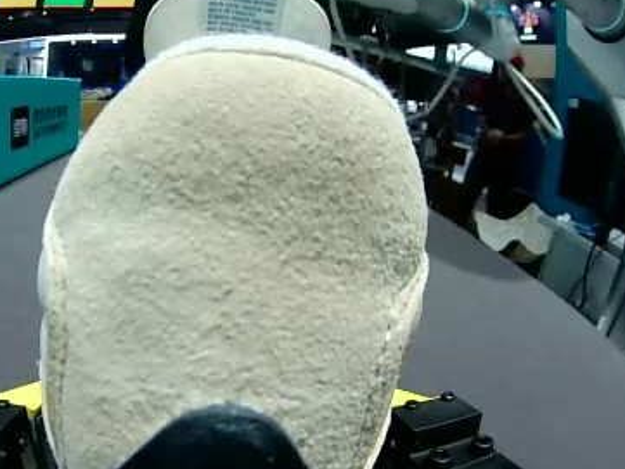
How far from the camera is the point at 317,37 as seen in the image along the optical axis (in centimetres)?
13.0

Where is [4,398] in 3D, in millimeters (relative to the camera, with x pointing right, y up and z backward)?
(-72, -41, -58)

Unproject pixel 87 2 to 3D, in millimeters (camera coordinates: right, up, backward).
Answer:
(-3341, 3901, -4236)

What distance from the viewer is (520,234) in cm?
198.9

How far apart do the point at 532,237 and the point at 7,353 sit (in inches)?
93.10

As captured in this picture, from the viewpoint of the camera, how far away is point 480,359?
0.201 metres

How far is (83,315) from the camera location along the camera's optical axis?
4.6 cm

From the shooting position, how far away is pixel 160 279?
0.048m

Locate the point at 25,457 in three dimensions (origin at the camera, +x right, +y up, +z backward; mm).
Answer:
(-58, -49, -49)

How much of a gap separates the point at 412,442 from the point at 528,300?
0.298 meters

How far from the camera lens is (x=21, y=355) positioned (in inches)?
4.70

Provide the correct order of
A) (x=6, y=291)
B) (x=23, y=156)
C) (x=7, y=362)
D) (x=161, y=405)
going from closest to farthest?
(x=161, y=405) → (x=7, y=362) → (x=6, y=291) → (x=23, y=156)

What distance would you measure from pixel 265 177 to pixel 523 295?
0.344 metres

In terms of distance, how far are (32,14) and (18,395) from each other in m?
6.842

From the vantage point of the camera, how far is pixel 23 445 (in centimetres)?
5.0

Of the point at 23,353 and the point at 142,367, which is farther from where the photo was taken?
the point at 23,353

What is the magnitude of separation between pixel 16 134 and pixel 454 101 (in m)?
2.872

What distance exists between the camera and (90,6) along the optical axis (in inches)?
168.25

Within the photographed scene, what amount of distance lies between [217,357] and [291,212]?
24mm

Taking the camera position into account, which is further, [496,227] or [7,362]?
[496,227]

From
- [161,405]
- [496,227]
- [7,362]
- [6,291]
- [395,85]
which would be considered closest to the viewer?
[161,405]

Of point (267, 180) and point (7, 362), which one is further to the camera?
point (7, 362)

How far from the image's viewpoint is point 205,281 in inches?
1.96
